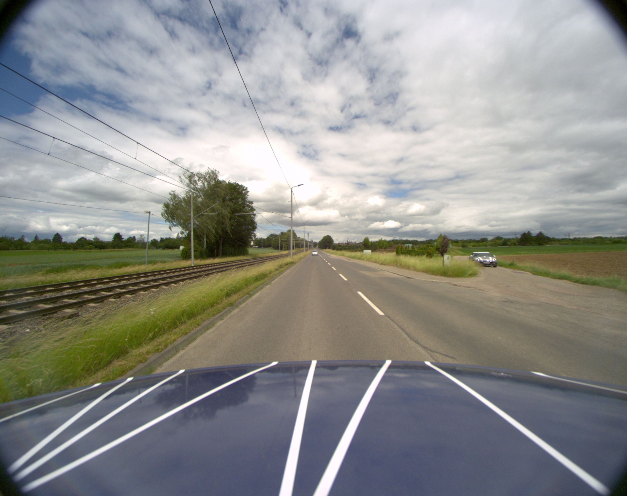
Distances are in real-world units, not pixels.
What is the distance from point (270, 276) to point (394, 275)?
26.0ft

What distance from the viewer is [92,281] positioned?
462 inches

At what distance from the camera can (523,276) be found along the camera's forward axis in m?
12.9

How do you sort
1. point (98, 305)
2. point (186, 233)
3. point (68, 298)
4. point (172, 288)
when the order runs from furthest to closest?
point (186, 233) > point (172, 288) > point (68, 298) > point (98, 305)

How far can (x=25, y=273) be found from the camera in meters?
16.1

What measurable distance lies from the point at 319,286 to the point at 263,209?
18.1m

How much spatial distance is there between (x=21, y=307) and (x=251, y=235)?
1739 inches

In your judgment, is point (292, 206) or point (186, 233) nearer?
point (292, 206)

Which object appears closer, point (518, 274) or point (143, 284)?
point (143, 284)

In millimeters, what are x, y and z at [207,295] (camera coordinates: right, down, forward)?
(-2855, 1195, 5866)

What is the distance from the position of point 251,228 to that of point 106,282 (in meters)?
36.2

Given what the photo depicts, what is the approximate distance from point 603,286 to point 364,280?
10.2 meters

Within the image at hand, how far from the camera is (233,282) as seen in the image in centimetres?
725

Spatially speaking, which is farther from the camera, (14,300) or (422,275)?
(422,275)

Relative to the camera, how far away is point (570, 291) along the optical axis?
8756 millimetres

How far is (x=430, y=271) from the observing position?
14004 millimetres

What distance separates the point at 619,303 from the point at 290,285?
11284 mm

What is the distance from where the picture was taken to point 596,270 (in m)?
19.3

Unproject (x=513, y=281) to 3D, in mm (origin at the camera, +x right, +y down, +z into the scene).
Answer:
(10126, 1571, 11201)

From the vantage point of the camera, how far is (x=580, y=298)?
24.5 ft

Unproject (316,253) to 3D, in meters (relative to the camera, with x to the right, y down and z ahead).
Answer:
(0.35, 0.77, 64.26)

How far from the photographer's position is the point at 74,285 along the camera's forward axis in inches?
429

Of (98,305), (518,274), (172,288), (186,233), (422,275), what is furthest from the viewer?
(186,233)
